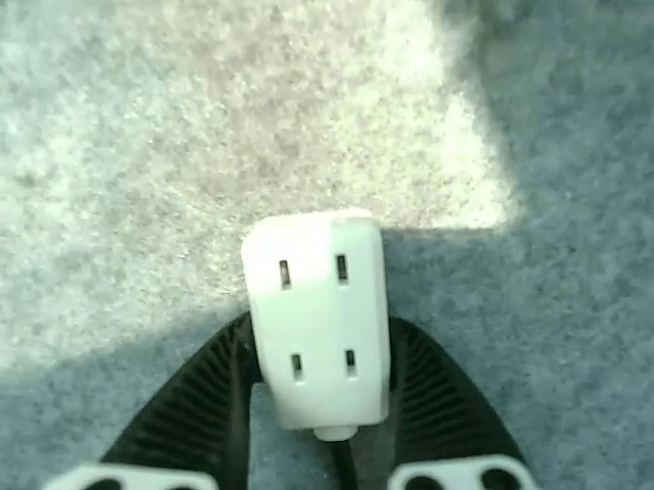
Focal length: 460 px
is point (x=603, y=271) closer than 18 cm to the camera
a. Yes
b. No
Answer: a.
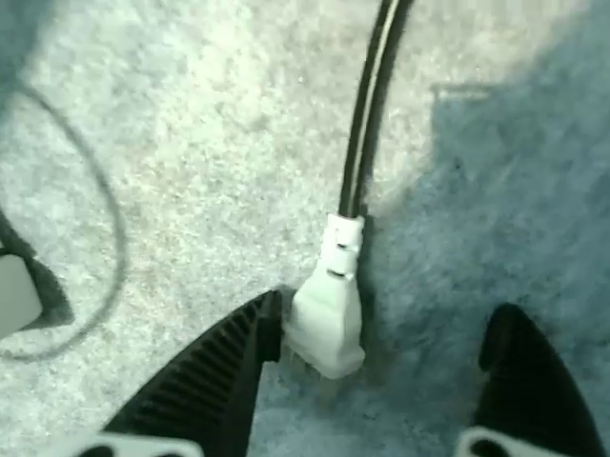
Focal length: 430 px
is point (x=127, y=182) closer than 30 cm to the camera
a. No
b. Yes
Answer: b.
